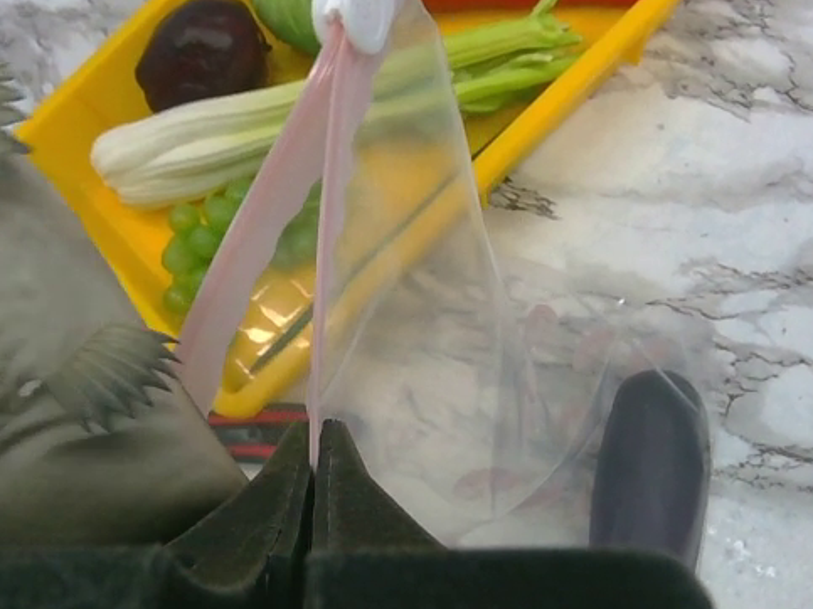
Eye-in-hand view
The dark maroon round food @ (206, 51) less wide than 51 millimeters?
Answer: No.
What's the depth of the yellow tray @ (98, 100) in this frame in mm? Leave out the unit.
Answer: 422
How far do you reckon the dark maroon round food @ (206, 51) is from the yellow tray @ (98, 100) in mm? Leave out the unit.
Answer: 85
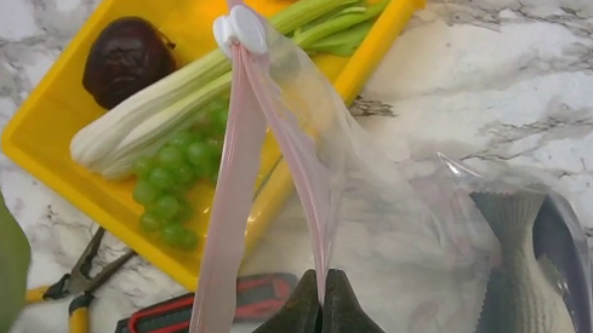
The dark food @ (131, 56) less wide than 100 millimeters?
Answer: Yes.
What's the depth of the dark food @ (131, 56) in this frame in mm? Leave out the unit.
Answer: 401
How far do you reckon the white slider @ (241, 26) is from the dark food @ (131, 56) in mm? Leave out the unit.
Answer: 311
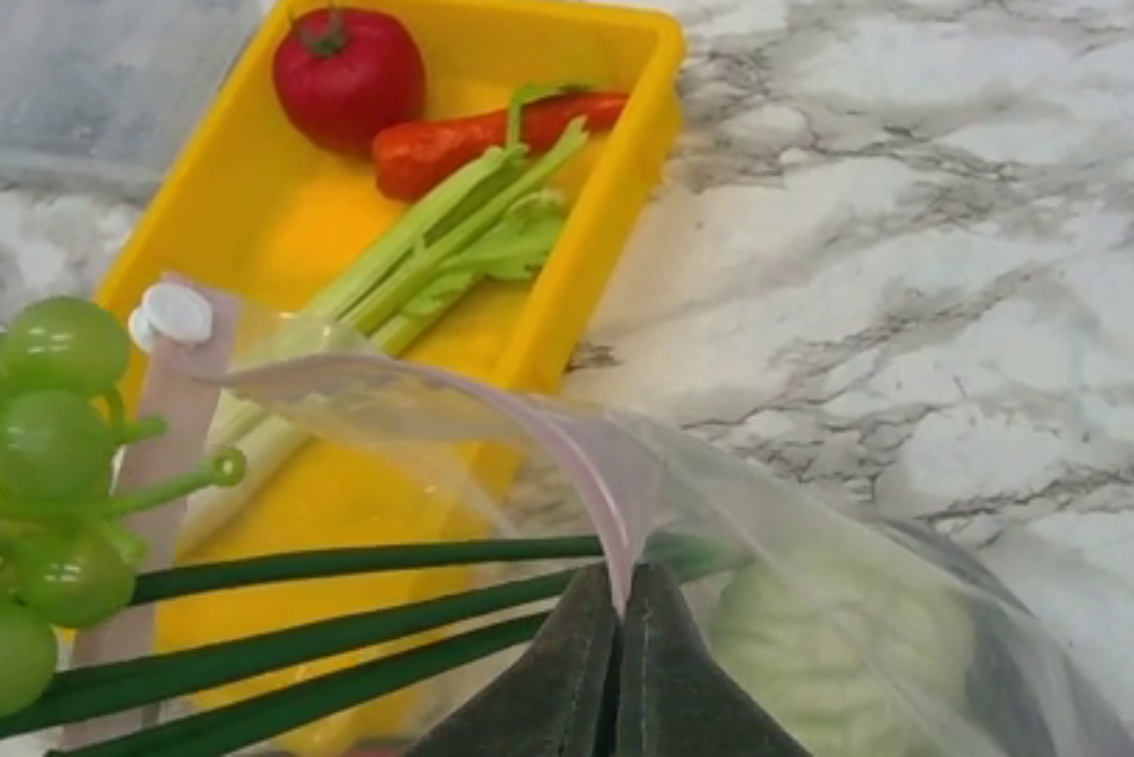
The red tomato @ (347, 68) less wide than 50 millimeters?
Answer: No.
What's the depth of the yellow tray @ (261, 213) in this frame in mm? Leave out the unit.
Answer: 611
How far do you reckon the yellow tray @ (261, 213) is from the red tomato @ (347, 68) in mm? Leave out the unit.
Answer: 101
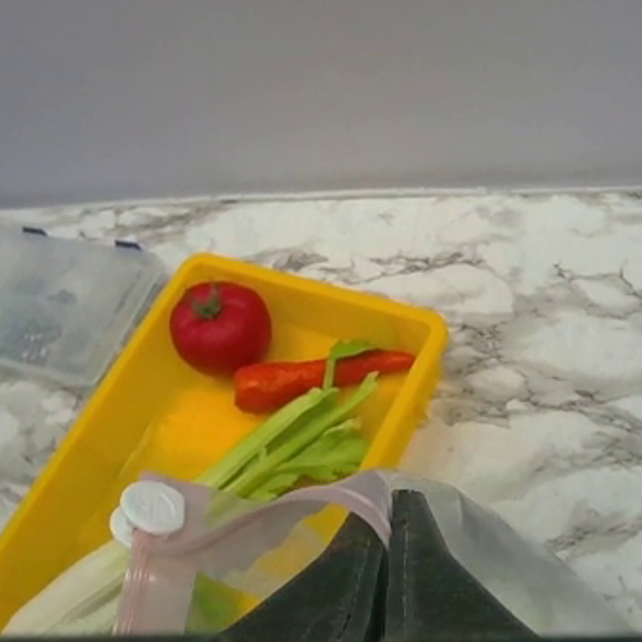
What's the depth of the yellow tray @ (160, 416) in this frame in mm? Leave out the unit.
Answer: 625
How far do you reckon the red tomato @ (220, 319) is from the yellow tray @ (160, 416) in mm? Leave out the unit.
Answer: 106
